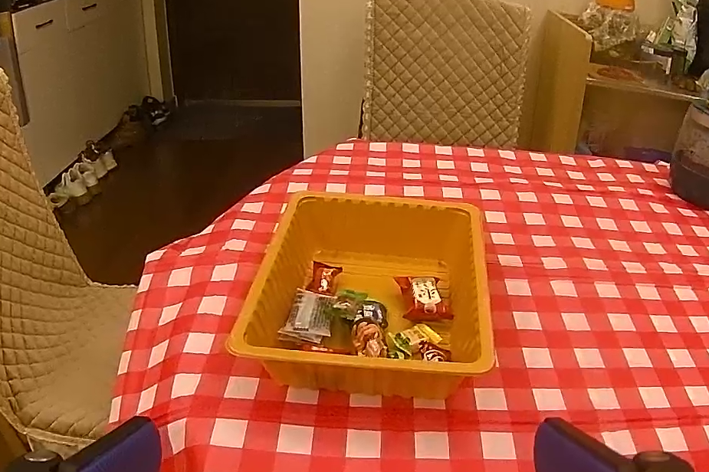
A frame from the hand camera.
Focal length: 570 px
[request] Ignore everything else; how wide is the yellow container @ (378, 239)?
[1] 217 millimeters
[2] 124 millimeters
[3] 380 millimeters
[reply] [1] 217 millimeters
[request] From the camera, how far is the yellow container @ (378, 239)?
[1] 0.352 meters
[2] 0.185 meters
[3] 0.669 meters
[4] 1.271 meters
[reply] [3] 0.669 meters
